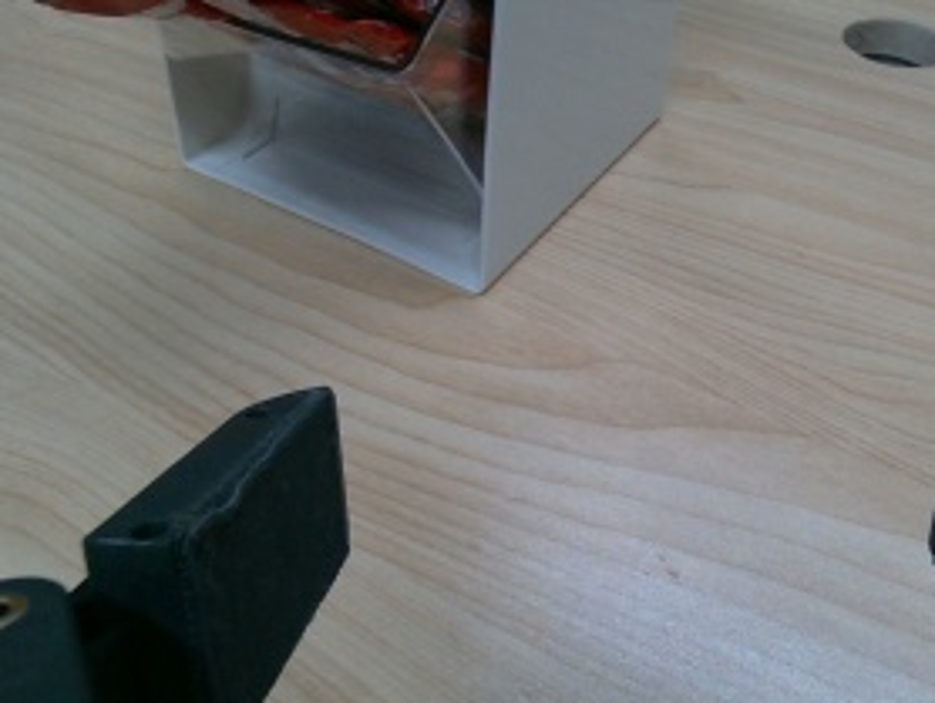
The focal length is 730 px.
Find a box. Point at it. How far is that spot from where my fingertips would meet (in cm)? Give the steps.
Where the fingertips would meet: pixel (635, 445), depth: about 11.2 cm
Box: pixel (317, 129), depth: about 28.2 cm
Ahead = object depth - fingertip depth = 28.2 - 11.2 = 17.0 cm
Right of the fingertips: about -10.9 cm
Down from the fingertips: about -11.2 cm
Total distance = sqrt(ahead^2 + right^2 + down^2) = sqrt(17.0^2 + (-10.9)^2 + (-11.2)^2) = 23.1 cm
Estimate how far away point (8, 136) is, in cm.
28.6
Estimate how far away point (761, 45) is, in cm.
33.9
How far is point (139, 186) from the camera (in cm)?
26.5
